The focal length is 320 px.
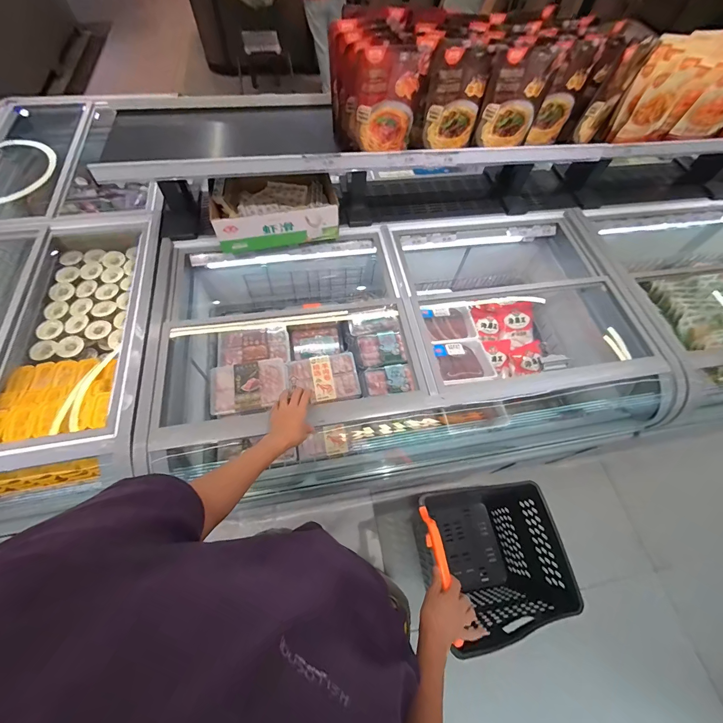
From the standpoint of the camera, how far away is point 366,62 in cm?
73.0

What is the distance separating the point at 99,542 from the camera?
25.9cm

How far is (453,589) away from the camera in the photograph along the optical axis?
2.194 feet

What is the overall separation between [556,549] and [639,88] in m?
1.371

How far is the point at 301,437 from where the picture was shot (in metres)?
0.705

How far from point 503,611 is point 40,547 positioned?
47.65 inches

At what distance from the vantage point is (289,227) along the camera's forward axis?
99.0 centimetres

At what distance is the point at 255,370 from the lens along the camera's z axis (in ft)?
3.498

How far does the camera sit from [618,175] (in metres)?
1.262

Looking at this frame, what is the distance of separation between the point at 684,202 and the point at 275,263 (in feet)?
5.167

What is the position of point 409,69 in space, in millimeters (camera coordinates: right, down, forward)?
(114, -691, 768)

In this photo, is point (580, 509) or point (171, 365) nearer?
point (171, 365)

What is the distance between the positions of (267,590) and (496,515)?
1284 mm

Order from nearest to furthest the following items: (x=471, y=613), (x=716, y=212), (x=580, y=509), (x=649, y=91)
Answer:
(x=471, y=613) → (x=649, y=91) → (x=716, y=212) → (x=580, y=509)

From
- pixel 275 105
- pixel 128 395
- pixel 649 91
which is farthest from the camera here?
pixel 275 105

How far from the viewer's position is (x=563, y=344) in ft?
4.000

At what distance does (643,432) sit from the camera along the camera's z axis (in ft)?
3.448

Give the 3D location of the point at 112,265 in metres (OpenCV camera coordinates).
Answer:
(-1.170, -0.451, 1.526)

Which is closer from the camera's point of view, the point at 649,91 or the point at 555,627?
the point at 649,91

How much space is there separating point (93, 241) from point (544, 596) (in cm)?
240.4

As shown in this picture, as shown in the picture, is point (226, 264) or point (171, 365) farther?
point (226, 264)

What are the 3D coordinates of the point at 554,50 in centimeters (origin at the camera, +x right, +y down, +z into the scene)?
(47.2, -75.9, 79.3)

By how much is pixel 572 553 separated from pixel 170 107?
2638 mm
